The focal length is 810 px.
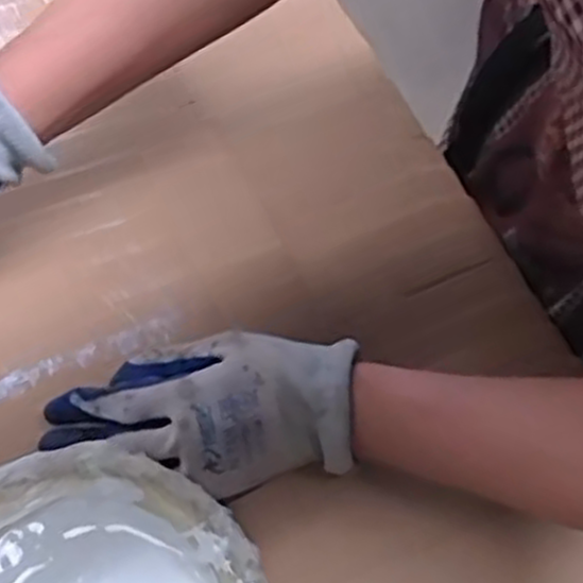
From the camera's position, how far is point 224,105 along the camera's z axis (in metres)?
0.58

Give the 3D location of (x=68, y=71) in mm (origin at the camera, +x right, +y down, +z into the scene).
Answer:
(-104, -101, 370)

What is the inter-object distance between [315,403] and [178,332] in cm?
10.3

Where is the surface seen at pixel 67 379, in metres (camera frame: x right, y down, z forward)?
(-0.134, 0.053, 0.474)

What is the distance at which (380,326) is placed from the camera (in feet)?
1.77

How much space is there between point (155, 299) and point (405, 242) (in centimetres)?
17.8

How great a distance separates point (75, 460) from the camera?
15.59 inches

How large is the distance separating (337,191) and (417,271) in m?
0.08

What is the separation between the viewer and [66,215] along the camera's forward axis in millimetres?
515

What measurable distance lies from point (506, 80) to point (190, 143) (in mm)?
225

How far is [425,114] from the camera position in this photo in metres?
1.54

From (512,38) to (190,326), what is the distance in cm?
29.5

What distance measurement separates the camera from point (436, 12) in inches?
60.28

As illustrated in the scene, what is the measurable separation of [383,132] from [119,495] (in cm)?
33.5

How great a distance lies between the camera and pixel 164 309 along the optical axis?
0.50 metres

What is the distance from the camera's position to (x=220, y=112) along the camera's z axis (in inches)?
22.61

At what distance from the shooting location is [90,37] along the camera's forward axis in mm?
370

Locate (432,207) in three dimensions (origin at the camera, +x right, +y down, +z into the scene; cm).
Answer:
(9.8, -5.9, 58.5)
